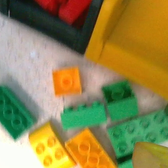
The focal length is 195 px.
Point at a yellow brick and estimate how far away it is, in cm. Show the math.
Location: (51, 150)
Edges: (37, 157), (63, 142)
Apparent span = √((63 − 37)² + (157 − 142)²) = 30 px
Actual span ≈ 3.5 cm
Distance from the camera = focal length × actual span ÷ apparent span = 195 × 3.5 ÷ 30 = 22.8 cm
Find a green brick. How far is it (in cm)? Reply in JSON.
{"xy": [10, 111], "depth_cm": 23.8}
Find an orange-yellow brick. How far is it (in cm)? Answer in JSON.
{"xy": [91, 155], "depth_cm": 21.1}
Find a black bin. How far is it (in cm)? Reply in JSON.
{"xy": [41, 20], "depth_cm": 21.8}
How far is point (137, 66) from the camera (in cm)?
19.1
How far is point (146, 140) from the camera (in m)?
0.202
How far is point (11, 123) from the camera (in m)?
0.236
